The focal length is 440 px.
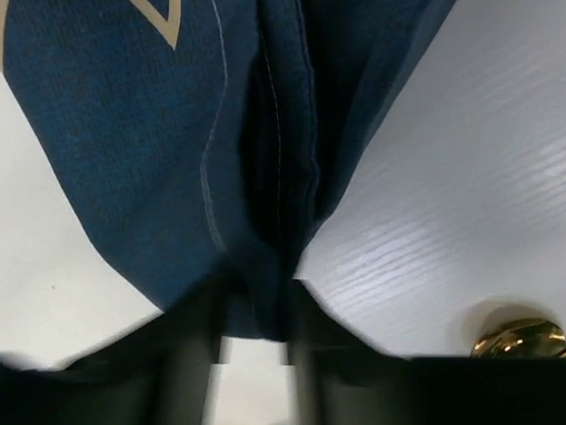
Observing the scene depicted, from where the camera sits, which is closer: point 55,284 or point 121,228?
point 121,228

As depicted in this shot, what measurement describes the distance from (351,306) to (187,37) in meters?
0.140

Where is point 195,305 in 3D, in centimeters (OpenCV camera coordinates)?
(-2.3, 2.4, 11.2)

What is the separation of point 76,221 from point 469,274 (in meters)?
0.193

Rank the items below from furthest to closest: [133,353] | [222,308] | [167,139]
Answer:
[167,139] → [222,308] → [133,353]

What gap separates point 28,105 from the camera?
171 mm

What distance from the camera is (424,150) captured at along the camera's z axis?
0.601 feet

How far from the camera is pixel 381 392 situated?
37 millimetres

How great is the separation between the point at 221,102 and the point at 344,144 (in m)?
0.048

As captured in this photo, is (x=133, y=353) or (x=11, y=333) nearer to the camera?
(x=133, y=353)

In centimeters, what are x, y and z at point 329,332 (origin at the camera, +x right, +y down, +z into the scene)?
(1.0, 2.6, 9.4)

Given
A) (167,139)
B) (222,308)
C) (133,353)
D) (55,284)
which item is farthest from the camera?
(55,284)

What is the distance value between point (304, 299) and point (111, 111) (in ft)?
0.352

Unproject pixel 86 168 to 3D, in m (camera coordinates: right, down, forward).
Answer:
(-0.080, -0.018, 0.176)

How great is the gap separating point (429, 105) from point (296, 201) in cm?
6.8

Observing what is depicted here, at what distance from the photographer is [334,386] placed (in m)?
0.046

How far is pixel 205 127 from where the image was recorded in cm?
16.6

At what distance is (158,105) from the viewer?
0.167 metres

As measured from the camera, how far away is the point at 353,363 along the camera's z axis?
0.076 metres

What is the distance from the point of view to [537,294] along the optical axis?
199 mm

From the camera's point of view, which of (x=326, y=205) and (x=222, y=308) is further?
(x=326, y=205)

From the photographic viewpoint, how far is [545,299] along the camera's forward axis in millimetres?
199

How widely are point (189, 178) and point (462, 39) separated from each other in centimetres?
11.5
